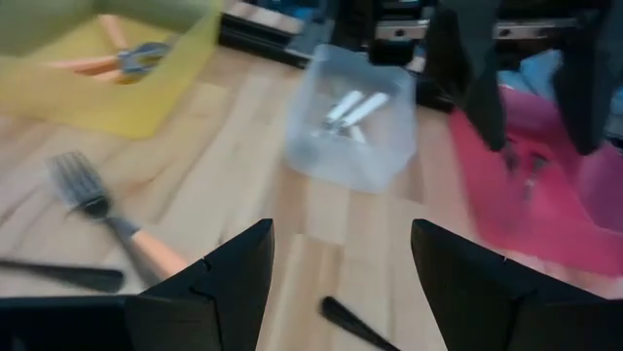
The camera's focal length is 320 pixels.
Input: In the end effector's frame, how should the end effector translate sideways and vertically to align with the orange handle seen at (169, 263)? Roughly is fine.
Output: Left by 5 in, down by 3 in
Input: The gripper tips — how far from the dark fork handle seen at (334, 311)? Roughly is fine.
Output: 6 in
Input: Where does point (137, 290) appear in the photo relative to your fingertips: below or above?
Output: Below
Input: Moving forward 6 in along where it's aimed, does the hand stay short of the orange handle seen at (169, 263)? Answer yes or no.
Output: No
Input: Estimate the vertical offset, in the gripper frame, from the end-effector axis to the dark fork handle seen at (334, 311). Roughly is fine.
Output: Down by 5 in
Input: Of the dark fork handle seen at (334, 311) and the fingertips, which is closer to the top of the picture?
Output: The fingertips
